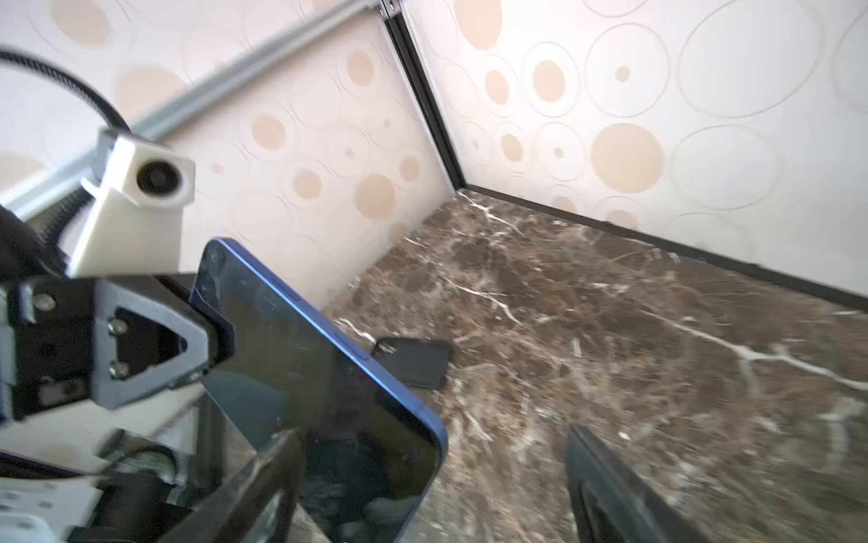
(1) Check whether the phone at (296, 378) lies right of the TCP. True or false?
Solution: false
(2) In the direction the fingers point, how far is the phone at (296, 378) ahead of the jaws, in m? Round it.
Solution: 0.04 meters in the pointing direction.
